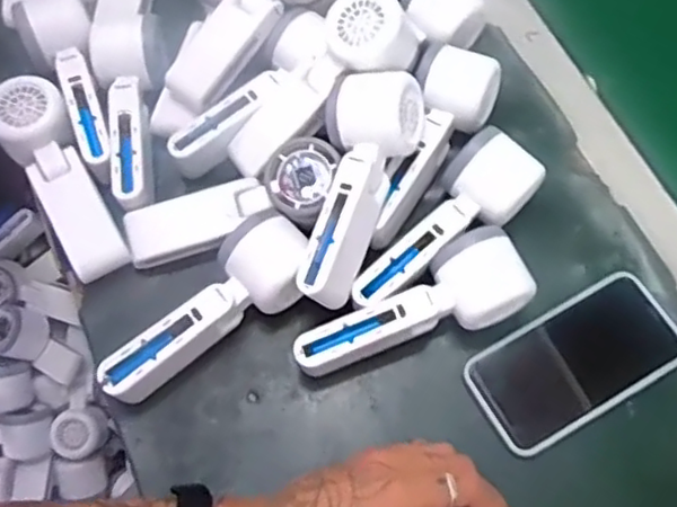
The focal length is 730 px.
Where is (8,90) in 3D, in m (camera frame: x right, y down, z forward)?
(-0.243, -0.120, 0.534)

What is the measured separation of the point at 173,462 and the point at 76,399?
1.280 feet

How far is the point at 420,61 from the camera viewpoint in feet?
1.784

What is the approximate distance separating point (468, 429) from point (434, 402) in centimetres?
2.8

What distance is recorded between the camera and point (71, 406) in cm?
82.5

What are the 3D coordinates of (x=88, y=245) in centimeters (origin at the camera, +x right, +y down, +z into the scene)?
(-17.9, -0.6, 52.0)

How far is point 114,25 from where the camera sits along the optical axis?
0.584 metres

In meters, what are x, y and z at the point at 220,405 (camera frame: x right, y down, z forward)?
(-0.082, 0.105, 0.504)

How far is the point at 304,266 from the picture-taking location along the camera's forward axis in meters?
0.478

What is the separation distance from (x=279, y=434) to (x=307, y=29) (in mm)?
300

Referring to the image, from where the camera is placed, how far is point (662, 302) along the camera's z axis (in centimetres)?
51.5

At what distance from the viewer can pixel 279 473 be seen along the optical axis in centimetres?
48.6

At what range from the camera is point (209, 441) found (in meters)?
0.496

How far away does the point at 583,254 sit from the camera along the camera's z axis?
549 millimetres

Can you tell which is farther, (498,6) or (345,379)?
(498,6)

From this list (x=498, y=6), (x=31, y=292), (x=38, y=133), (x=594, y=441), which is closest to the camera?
(x=594, y=441)

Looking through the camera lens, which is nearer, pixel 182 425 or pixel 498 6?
pixel 182 425

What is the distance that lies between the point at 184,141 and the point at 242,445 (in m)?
0.222

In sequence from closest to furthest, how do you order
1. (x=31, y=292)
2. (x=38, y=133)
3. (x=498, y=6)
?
(x=38, y=133)
(x=498, y=6)
(x=31, y=292)

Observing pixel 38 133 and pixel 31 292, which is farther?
pixel 31 292

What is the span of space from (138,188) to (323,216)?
0.139 metres

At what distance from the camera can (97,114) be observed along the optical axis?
1.783 ft

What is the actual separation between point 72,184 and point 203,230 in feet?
0.331
